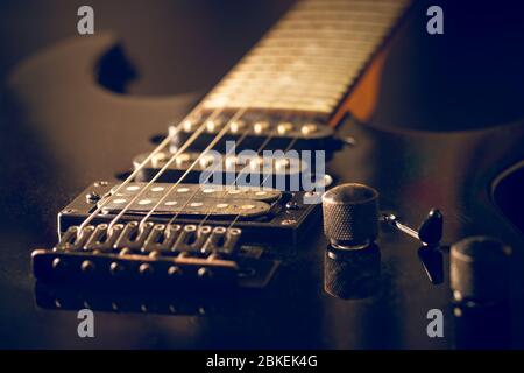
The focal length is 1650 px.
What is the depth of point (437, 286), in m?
0.543
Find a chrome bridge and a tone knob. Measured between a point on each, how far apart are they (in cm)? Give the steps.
Chrome bridge: at (153, 257), depth ~ 54.8 cm
Tone knob: at (480, 269), depth ~ 51.8 cm
Gap in the image plane ~ 10.5 cm
Depth gap = 54.8 - 51.8 = 3.0 cm
Straight-line distance = sqrt(gap in the image plane**2 + depth gap**2) = sqrt(10.5**2 + 3.0**2) = 10.9 cm
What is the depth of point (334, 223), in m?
0.564
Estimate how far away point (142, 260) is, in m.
0.546
